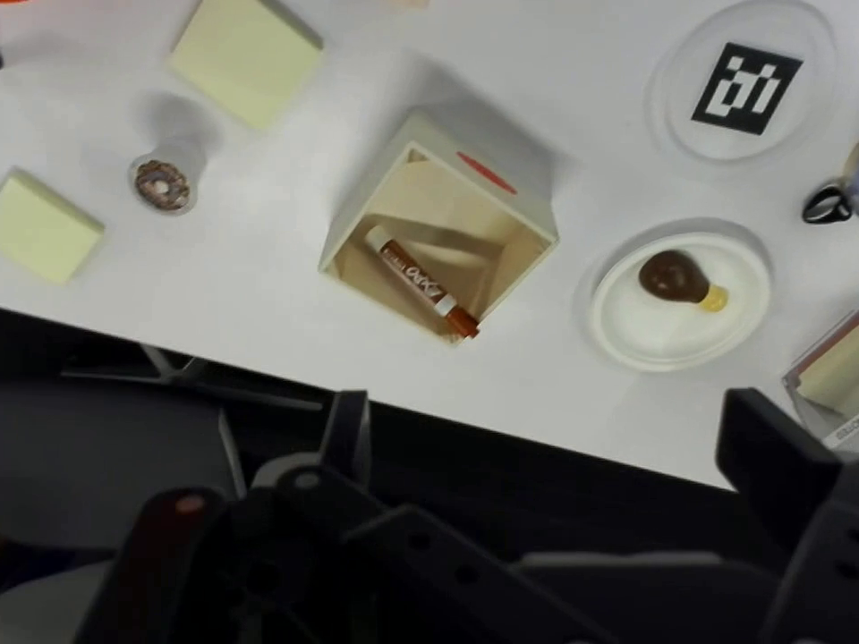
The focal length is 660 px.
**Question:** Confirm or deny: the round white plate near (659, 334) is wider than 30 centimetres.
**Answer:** No.

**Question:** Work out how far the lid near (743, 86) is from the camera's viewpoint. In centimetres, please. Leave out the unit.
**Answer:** 46.5

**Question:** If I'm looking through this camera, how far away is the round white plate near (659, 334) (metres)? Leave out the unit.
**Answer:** 0.611

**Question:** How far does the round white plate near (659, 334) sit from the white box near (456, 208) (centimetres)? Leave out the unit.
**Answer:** 23.1

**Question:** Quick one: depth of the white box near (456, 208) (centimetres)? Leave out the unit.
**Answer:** 53.3

